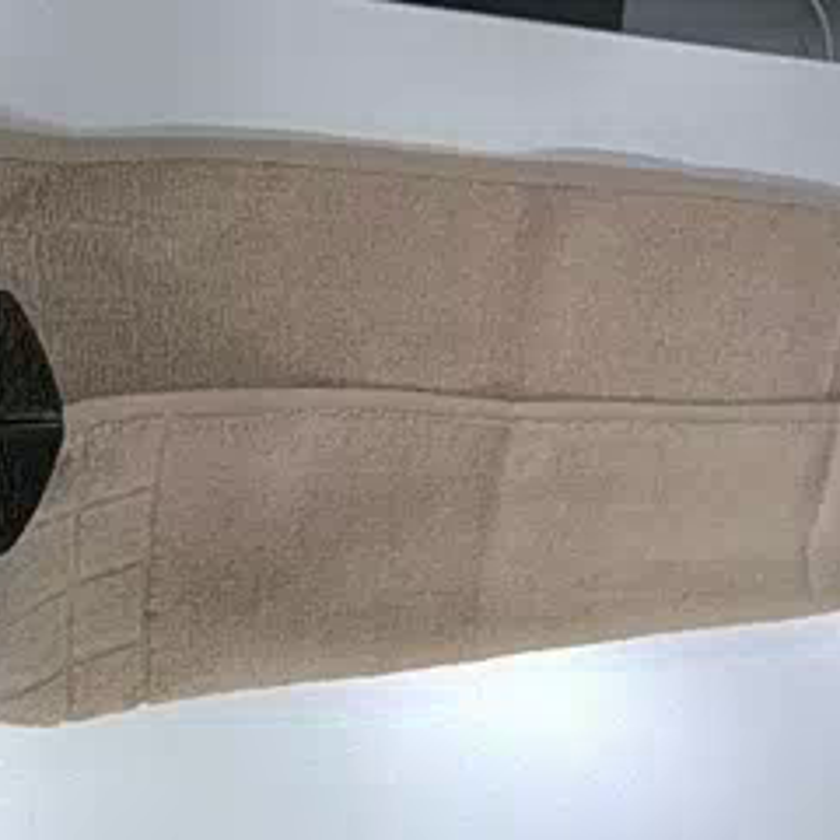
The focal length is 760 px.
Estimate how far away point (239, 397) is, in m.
0.278
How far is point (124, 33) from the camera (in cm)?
24.1
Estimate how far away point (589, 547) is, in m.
0.352
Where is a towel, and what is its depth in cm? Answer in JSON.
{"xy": [351, 526], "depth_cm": 30.8}
